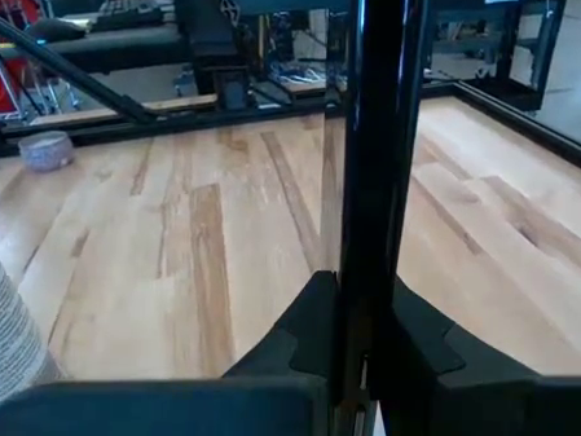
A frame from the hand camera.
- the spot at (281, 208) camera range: 44.3cm
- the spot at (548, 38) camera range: 228.8cm
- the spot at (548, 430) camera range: 3.6cm
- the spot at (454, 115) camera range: 62.7cm
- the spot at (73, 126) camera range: 66.5cm
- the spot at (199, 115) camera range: 65.7cm
